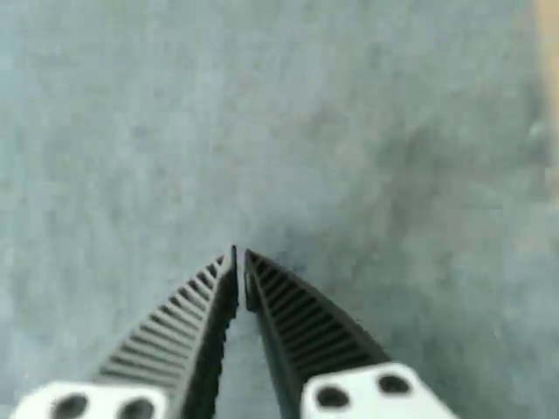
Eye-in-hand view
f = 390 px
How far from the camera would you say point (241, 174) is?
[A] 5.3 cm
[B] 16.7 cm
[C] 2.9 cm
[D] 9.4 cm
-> B
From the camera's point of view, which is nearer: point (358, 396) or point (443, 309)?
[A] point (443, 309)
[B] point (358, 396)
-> B
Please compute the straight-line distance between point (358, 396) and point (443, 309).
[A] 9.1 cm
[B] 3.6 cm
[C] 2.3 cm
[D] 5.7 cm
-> A
